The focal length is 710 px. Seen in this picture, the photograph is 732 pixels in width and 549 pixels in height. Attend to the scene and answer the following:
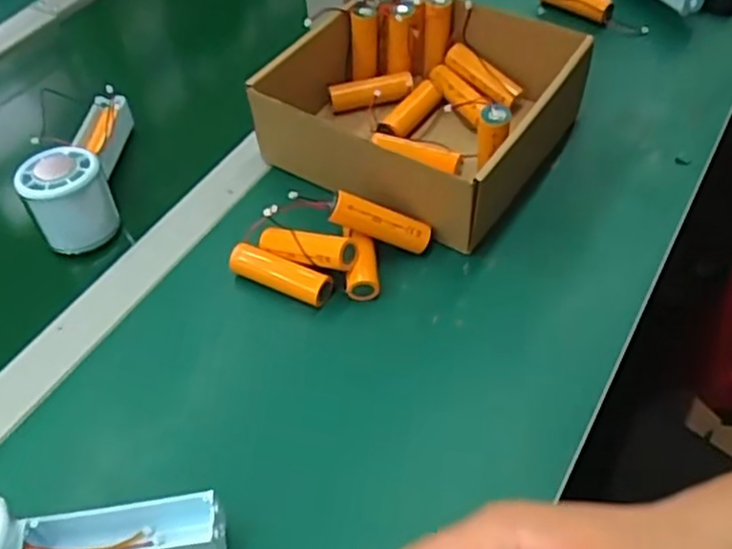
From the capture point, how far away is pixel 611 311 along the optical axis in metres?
0.453

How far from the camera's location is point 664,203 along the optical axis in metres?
0.509

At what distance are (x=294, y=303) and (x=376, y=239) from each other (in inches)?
2.80

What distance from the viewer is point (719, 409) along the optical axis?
1097 millimetres

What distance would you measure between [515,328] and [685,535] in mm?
192

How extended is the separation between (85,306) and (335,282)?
172 mm

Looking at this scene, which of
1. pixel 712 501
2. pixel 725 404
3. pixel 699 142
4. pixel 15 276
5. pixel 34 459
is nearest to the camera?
pixel 712 501

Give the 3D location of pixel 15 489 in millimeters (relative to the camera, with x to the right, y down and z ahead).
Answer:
(-209, 128, 420)

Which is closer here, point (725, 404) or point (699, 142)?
point (699, 142)

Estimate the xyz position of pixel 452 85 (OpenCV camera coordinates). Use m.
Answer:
(0.072, -0.158, 0.589)

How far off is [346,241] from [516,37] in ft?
0.809

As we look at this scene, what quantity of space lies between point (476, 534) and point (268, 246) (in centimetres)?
27.3

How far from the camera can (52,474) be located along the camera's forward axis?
43.2 centimetres

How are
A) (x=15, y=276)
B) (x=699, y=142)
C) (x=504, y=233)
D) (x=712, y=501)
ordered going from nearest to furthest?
(x=712, y=501) → (x=504, y=233) → (x=699, y=142) → (x=15, y=276)

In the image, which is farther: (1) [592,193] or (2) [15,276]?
(2) [15,276]

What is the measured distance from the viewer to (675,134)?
566mm

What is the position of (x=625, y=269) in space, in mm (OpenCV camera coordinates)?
(173, -4, 470)

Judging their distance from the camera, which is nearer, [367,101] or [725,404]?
[367,101]

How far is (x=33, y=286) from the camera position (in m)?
0.948

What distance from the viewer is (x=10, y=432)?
1.418 feet

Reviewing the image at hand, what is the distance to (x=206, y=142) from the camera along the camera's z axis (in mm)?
1683

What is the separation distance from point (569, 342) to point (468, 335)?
6.4 centimetres

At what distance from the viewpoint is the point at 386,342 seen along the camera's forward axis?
462 millimetres
